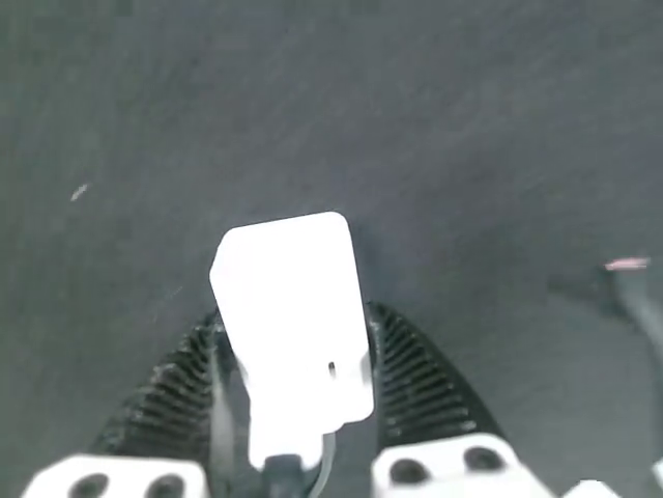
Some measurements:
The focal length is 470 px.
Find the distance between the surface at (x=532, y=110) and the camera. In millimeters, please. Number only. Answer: 126
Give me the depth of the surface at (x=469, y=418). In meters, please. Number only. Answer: 0.088
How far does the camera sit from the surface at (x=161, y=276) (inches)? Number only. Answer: 5.1
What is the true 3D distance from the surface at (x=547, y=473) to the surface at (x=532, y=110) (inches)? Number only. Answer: 6.0
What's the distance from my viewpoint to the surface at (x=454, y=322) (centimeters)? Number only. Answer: 15.3
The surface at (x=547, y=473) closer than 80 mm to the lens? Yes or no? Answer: No.
